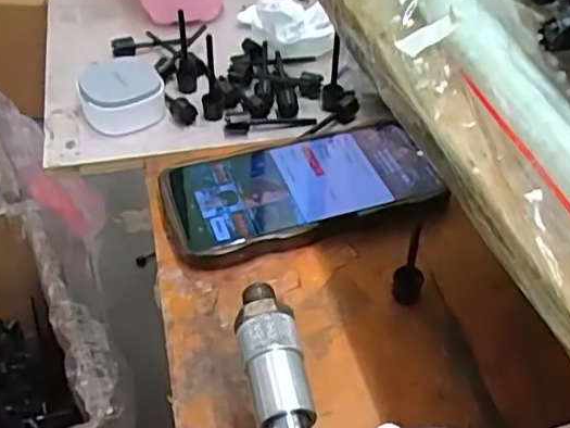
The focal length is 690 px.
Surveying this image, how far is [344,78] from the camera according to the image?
48.9cm

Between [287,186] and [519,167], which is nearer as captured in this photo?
[519,167]

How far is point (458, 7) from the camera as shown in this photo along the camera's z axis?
0.945 feet

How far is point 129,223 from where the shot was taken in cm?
138.9

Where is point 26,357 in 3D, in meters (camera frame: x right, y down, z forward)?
(-0.329, 0.183, 0.886)

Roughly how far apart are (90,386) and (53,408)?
23.2 cm

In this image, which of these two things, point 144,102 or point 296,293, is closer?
point 296,293

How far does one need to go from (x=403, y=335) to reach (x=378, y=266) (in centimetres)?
4.5

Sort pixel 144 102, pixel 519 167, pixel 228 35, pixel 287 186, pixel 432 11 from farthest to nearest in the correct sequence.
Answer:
1. pixel 228 35
2. pixel 144 102
3. pixel 287 186
4. pixel 432 11
5. pixel 519 167

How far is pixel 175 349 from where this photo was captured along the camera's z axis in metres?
0.34

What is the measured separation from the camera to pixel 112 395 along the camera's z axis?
0.61 meters

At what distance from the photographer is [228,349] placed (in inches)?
13.55

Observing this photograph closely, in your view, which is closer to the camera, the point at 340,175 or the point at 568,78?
the point at 568,78

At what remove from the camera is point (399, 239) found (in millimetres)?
388

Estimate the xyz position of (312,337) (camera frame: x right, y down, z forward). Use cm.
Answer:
(1.4, 6.2, 34.9)

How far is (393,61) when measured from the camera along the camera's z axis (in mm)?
290

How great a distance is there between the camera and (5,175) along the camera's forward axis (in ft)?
2.72

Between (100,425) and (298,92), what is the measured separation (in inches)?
13.00

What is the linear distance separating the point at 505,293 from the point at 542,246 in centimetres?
16.5

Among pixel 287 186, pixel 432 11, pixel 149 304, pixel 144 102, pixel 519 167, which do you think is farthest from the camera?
pixel 149 304

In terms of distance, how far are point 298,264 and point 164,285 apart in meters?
0.07

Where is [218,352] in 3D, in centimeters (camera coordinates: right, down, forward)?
(-3.3, 6.8, 34.3)

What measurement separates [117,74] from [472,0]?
25.3 centimetres
